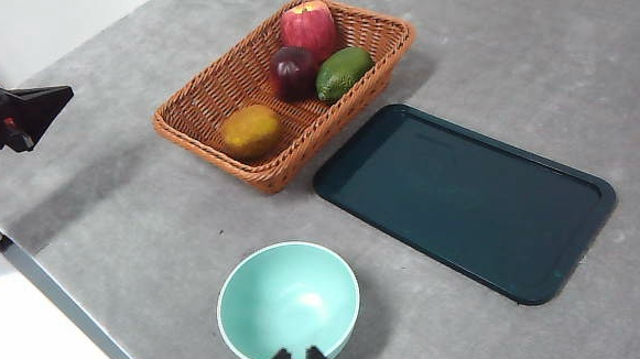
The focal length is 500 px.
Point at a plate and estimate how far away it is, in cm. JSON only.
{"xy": [464, 196], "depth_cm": 50.3}
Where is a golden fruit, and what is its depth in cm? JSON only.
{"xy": [251, 130], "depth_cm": 54.1}
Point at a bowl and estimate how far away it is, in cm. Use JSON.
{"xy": [288, 302], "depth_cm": 46.4}
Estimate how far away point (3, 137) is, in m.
0.505
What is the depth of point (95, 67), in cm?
76.7
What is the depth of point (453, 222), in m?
0.488
